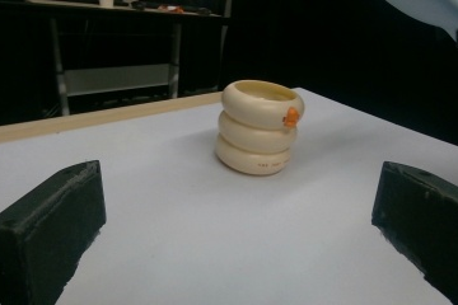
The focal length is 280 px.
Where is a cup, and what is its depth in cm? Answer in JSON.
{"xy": [261, 127], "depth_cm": 31.7}
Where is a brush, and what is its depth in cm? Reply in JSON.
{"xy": [453, 17], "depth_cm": 24.7}
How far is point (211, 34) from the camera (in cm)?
222.9
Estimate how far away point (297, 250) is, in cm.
25.7
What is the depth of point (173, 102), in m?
0.60
